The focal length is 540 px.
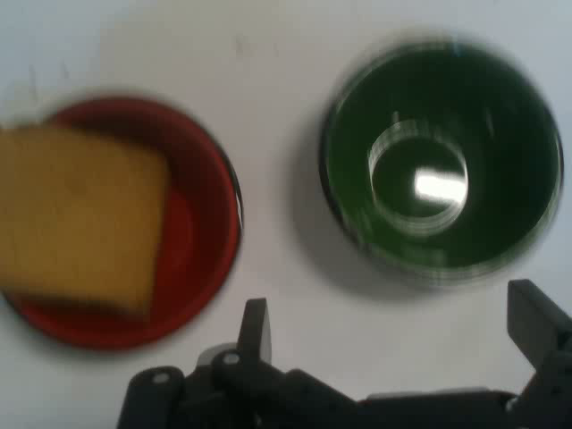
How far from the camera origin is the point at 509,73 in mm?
343

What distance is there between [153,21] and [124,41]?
2.5cm

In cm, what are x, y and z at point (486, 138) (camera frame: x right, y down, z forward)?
(13.7, -5.1, 37.2)

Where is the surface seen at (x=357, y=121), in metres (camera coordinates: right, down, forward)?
(0.047, -0.061, 0.359)

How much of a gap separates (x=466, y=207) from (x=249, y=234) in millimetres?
152

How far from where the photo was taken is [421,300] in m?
0.379

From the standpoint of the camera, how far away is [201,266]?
0.352 m

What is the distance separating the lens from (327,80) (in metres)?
0.395

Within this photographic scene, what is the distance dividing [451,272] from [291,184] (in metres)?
0.123

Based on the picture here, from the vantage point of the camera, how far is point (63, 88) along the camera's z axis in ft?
1.238

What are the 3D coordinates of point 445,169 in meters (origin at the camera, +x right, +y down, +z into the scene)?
(0.113, -0.032, 0.385)

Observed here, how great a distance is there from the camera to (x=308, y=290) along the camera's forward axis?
373mm

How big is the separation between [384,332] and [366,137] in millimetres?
135

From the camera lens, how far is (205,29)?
15.39 inches

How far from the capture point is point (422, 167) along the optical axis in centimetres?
38.4

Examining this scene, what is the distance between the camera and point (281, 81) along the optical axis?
391 mm

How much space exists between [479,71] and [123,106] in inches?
8.91

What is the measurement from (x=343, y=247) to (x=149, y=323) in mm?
140
